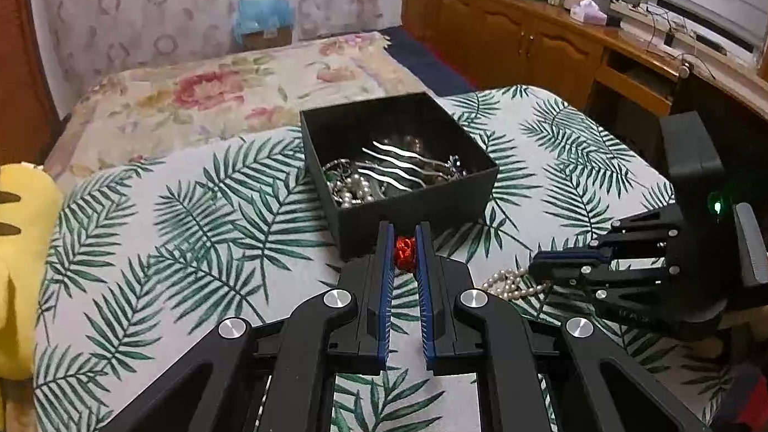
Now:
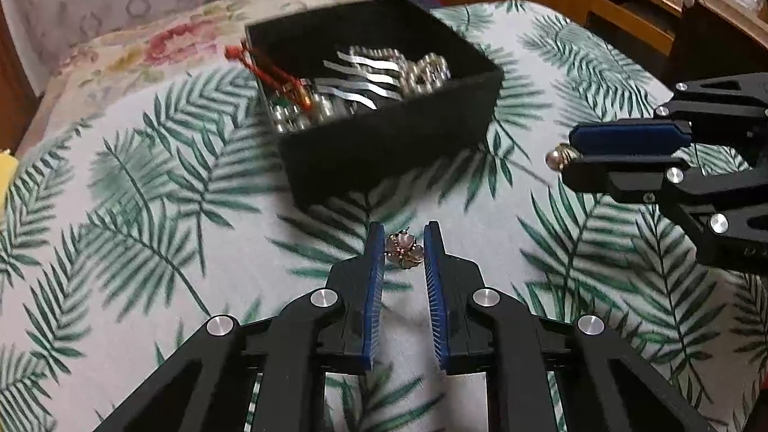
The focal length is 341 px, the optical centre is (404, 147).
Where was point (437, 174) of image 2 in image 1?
[445, 239]
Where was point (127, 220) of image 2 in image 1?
[196, 256]
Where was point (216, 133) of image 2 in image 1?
[272, 195]
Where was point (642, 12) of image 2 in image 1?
[645, 80]
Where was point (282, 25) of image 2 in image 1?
[329, 114]
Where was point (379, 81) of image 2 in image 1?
[405, 167]
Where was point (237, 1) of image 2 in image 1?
[263, 55]
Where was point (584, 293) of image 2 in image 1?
hidden
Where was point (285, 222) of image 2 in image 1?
[332, 269]
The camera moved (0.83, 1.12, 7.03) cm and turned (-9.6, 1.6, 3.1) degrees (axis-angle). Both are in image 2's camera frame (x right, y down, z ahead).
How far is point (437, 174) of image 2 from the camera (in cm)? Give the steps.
Match in image 1: (445, 239)
Lens distortion: small
With the camera's turn undone = (445, 239) rotated by (9.6, -1.6, -3.1) degrees = (438, 178)
Disparity in y = 178 − 174 = 4 px, too small to triangulate
Depth by eye ≈ 20.0 cm
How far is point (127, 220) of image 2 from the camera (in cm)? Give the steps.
Match in image 1: (196, 256)
Lens distortion: too large to triangulate
Depth by eye ≈ 15.6 cm
